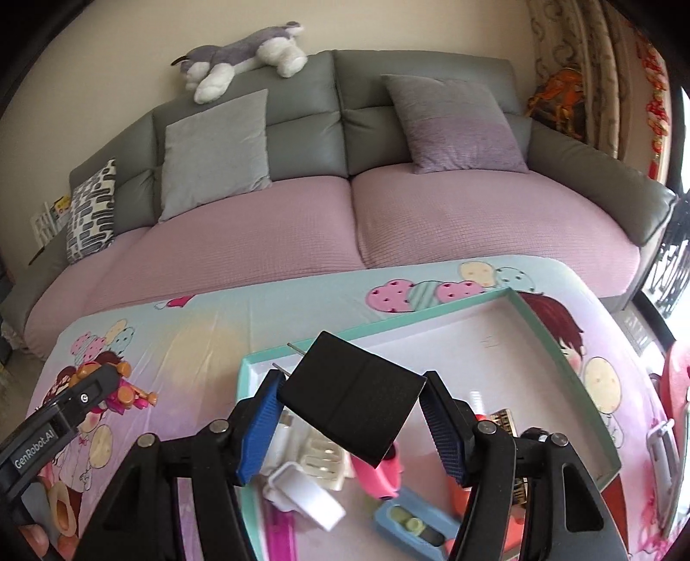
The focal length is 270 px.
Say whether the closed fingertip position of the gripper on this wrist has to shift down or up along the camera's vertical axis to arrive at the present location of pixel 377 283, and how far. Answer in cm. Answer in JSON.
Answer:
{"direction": "up", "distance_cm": 6.4}

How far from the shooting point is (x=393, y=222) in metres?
0.467

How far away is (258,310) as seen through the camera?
1.069 feet

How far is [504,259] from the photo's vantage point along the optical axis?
342 millimetres

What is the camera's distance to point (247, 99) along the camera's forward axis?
0.630 meters

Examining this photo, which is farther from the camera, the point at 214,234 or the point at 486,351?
the point at 214,234

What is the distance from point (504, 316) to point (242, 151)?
784 millimetres

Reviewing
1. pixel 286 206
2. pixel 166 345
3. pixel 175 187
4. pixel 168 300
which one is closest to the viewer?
pixel 166 345

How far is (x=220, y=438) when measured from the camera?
6.8 cm

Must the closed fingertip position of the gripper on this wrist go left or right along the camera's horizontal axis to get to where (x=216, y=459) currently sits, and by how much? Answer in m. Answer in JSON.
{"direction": "left", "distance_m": 0.038}

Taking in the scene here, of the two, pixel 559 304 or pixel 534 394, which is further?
pixel 559 304

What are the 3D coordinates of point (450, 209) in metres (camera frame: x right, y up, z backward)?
(0.193, 0.184, -0.462)

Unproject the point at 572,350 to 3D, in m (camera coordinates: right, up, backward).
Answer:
(0.240, -0.049, -0.208)

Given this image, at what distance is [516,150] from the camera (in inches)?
24.43

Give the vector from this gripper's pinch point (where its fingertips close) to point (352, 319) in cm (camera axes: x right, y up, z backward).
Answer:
(0.2, 2.1, -16.5)

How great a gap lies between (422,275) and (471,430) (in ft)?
0.925

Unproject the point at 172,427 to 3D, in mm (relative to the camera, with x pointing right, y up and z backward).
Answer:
(-190, -130, -216)

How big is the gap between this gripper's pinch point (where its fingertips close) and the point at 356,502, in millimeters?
116

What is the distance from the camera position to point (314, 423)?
0.094m

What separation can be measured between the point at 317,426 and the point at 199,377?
232 mm

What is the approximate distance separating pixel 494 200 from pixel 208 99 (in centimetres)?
96.9

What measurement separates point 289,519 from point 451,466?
15.4 cm

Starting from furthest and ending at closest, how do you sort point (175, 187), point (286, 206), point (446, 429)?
point (175, 187) > point (286, 206) > point (446, 429)

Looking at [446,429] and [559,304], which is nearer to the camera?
[446,429]

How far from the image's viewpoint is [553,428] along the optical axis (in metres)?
0.164

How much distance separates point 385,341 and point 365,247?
0.823 feet

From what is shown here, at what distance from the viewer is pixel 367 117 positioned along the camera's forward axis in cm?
72.0
